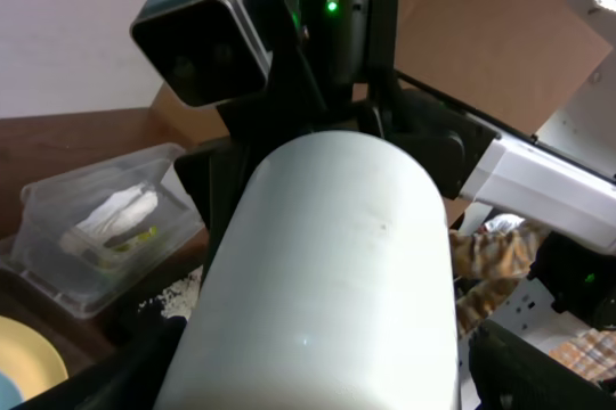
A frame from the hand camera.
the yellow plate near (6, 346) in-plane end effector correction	Left by 32 cm and down by 21 cm
